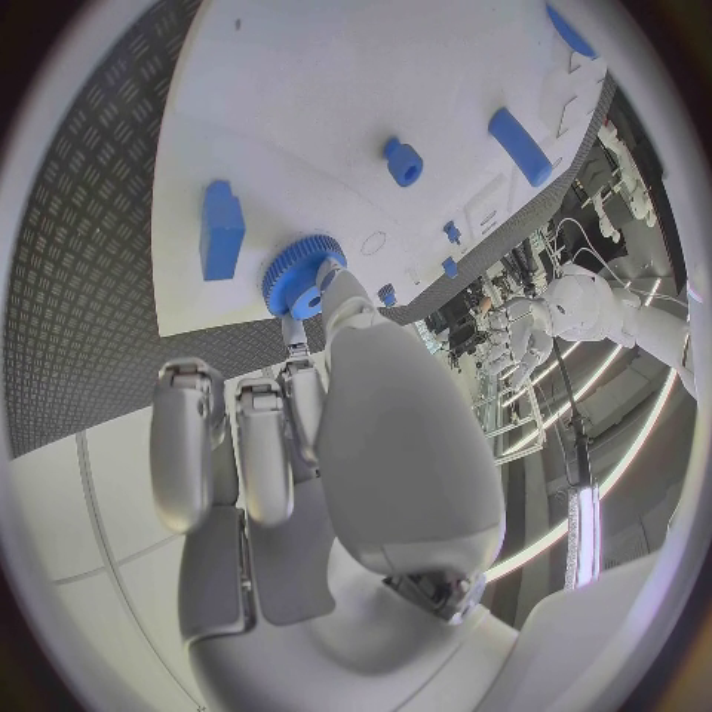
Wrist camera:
Q: Work out whether the point at x=198, y=319 or the blue block near x=223, y=230 is the more distant one. Answer 'skip' if you can't see it.
A: the point at x=198, y=319
Q: Is the point at x=377, y=260 or the point at x=447, y=258 the nearer one?
A: the point at x=377, y=260
